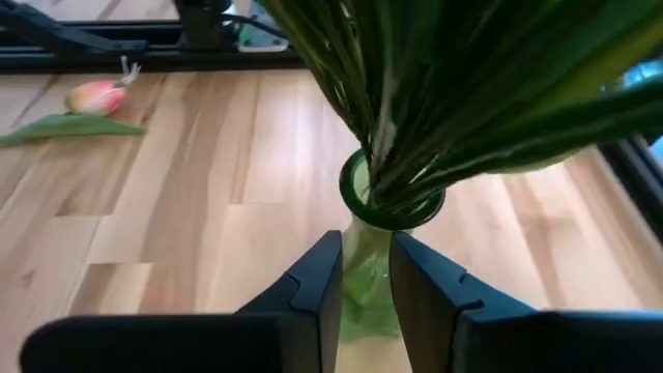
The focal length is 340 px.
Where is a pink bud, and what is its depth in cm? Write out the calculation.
Location: (95, 97)
Opposite edges: (95, 82), (95, 113)
Apparent size = 113 - 82 = 31 px
Physical size ~ 2.7 cm
Depth = focal length * physical size / apparent size = 340 * 2.7 / 31 = 29.6 cm
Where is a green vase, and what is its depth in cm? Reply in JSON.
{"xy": [369, 319], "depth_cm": 19.1}
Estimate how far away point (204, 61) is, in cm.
34.2
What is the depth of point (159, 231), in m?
0.240
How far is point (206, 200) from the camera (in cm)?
25.5
